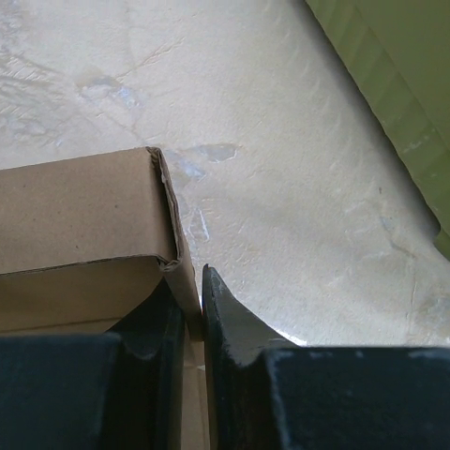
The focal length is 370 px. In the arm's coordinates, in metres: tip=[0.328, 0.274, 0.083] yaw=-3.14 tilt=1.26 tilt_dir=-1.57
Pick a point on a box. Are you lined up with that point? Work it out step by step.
Box: at (53, 247)
Spot straight below the gripper: (194, 275)
Gap right in the picture ≈ -0.028 m
Gap up in the picture ≈ -0.015 m, ignoring height (the point only appears above the landing spot because of the viewpoint)
Picture right, in the arm's axes = (cos(yaw), sin(yaw)) = (cos(-3.14), sin(-3.14)) = (-1.000, -0.002)
Picture up, in the arm's axes = (-sin(yaw), cos(yaw)) = (0.002, -1.000)
Move = gap right · picture right + gap up · picture up = -0.028 · (-1.000, -0.002) + (-0.015) · (0.002, -1.000) = (0.028, 0.015) m
Goal = tip + move = (0.328, 0.274) + (0.028, 0.015) = (0.356, 0.289) m
Length of the move = √(0.028² + 0.015²) = 0.032 m
Lined up (within 0.02 m)? 0.032 ≥ 0.02, so no
